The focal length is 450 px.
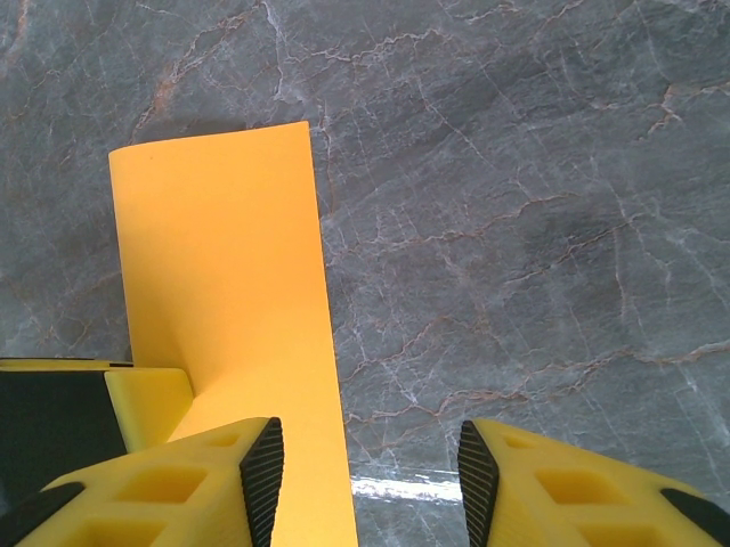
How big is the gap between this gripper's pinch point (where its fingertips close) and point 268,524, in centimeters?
2.6

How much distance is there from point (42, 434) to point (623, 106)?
7.56 inches

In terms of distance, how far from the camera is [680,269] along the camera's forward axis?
0.124 m

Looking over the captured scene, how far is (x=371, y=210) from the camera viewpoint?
16.0 centimetres

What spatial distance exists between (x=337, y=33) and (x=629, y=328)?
0.460ft

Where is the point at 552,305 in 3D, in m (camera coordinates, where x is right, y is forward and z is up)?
(0.057, 0.138, -0.011)

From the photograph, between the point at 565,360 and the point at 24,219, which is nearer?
the point at 565,360

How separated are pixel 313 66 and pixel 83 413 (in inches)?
5.54

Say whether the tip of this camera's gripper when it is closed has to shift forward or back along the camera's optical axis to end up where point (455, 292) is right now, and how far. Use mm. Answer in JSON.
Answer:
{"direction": "forward", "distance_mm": 56}

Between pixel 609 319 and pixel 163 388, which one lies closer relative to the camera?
pixel 609 319

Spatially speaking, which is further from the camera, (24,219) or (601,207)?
(24,219)

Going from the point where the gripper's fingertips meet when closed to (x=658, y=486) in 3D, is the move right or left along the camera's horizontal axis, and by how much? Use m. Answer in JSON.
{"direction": "right", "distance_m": 0.041}

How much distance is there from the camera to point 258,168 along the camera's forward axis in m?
0.178

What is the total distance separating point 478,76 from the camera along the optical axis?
0.470 feet

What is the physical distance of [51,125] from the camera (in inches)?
9.04

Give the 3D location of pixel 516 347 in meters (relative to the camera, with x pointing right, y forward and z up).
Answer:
(0.047, 0.143, -0.025)

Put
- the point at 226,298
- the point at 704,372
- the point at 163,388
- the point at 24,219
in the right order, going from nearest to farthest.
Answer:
the point at 704,372
the point at 163,388
the point at 226,298
the point at 24,219

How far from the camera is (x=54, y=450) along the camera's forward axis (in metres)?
0.128

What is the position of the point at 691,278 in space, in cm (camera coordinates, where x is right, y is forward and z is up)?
(9.0, 12.3, -0.2)

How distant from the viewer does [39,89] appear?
23.2 centimetres

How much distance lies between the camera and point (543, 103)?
136mm

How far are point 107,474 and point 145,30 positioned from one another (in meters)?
0.204

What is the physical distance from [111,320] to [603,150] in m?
0.223

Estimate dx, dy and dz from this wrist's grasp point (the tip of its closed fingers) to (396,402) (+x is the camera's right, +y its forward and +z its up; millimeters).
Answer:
(9, 66, -13)

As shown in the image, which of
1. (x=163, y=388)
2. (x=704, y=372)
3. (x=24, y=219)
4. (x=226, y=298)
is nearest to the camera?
(x=704, y=372)

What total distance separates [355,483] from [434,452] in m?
0.035

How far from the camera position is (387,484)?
6.40 inches
